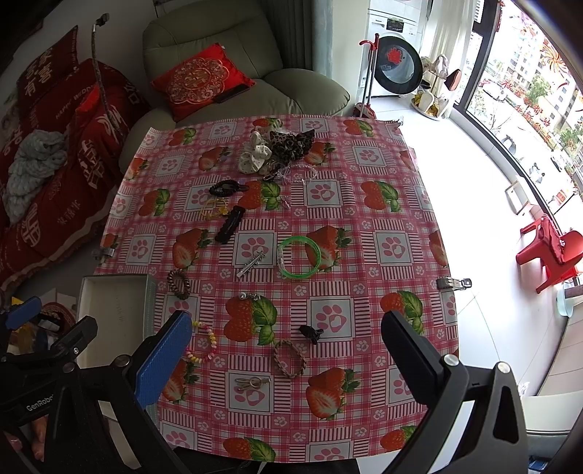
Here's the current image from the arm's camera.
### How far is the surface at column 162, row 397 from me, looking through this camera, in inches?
about 11.1in

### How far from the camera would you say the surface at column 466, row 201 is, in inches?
about 44.5in

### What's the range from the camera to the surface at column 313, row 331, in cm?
about 30.7cm

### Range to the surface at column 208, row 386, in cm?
about 29.6cm

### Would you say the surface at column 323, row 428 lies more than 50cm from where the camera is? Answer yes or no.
no

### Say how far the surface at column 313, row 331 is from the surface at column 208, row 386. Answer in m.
about 0.192m

